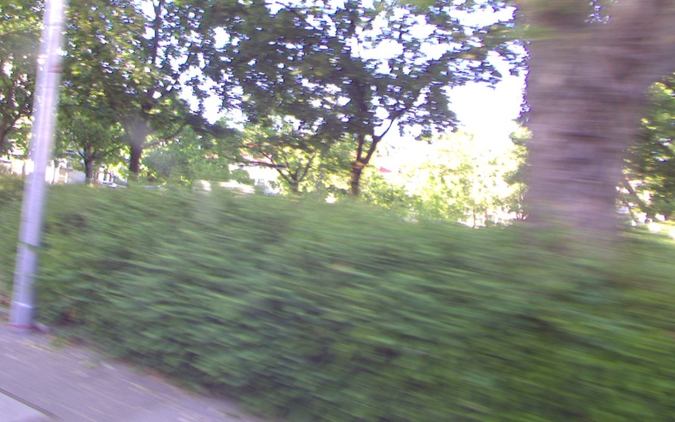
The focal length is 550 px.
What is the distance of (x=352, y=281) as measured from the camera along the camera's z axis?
3.61m

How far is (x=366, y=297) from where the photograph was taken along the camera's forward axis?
340cm

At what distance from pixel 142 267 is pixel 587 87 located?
3.69m

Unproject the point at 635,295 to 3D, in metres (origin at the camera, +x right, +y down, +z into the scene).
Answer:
(1.57, 0.44, 3.14)

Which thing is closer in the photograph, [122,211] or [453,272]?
[453,272]

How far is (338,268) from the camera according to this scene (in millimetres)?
3856

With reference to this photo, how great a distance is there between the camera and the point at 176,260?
4.29 metres

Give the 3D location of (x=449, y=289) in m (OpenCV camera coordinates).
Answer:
(0.69, 0.47, 3.52)

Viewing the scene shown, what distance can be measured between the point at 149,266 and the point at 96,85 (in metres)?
18.0

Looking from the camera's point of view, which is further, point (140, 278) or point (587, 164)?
point (140, 278)

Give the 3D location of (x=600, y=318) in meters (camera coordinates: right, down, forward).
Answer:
(1.38, 0.55, 3.09)

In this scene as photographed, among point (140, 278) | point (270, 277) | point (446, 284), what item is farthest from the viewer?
point (140, 278)

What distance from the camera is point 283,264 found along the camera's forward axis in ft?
11.9

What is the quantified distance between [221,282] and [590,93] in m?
2.64

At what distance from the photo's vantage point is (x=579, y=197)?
146 inches

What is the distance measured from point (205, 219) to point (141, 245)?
661 millimetres

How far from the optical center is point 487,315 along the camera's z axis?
3.25 m

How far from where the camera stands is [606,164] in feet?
12.0

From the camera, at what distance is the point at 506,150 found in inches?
2550

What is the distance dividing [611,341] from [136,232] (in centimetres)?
374

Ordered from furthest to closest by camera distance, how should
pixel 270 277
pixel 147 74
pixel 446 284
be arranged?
1. pixel 147 74
2. pixel 270 277
3. pixel 446 284

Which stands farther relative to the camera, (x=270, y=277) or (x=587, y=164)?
(x=270, y=277)

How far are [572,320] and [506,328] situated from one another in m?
0.33
